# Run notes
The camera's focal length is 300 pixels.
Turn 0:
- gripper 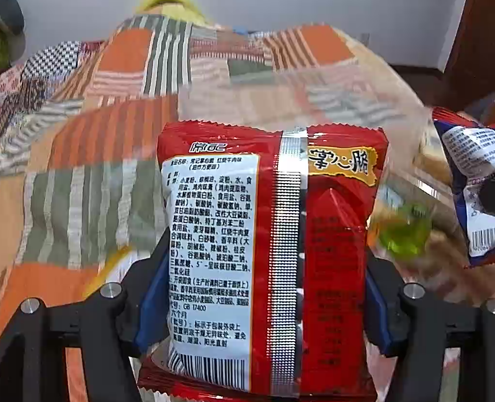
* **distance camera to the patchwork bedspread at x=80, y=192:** 29.4 centimetres
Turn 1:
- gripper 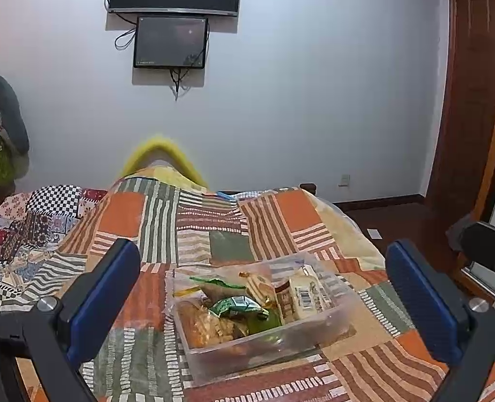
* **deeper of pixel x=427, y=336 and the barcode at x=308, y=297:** The barcode at x=308, y=297
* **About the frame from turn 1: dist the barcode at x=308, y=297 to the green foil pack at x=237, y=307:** 10.5 centimetres
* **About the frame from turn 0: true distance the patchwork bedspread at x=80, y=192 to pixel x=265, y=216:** 27.8 centimetres
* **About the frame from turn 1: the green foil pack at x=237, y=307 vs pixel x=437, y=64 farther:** Pixel x=437, y=64
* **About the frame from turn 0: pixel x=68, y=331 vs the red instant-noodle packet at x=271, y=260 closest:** Pixel x=68, y=331
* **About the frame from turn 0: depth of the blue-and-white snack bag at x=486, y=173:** 13.1 centimetres
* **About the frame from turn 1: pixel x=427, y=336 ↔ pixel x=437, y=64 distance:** 258.3 centimetres
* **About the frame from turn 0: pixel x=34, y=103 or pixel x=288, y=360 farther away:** Pixel x=34, y=103
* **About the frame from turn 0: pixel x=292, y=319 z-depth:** 8.6 centimetres
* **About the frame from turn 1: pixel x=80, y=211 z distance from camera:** 99.2 centimetres
